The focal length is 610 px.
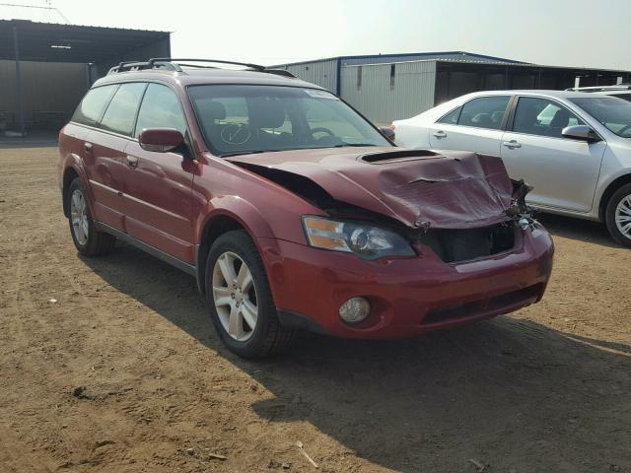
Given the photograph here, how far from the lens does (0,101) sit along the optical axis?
33312mm

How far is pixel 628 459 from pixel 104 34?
29848 mm

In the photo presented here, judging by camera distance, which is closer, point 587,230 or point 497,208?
point 497,208

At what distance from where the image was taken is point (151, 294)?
4.98 meters

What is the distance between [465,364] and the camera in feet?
12.1

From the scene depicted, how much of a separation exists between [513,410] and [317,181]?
1547 millimetres

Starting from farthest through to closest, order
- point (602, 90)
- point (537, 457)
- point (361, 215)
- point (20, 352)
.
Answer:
point (602, 90) → point (20, 352) → point (361, 215) → point (537, 457)

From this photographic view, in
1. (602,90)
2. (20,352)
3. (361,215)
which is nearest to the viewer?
(361,215)

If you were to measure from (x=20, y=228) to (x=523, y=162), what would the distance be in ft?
19.8

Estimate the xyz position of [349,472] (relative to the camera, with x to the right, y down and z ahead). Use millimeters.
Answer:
(145, 1007, 2623)

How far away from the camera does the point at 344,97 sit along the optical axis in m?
34.8

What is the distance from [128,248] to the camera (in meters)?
6.43

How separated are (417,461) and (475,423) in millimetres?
469

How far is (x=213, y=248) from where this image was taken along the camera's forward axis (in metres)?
3.79

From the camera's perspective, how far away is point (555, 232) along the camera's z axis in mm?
7242

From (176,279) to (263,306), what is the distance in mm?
2179

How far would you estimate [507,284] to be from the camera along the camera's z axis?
3.41 m

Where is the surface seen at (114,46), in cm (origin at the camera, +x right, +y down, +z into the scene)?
(-1033, -977, 3166)

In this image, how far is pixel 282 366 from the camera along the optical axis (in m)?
3.62

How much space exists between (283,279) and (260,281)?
0.20 metres

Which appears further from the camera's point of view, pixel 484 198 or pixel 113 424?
pixel 484 198

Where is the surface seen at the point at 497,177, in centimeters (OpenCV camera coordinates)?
(116, -38, 393)
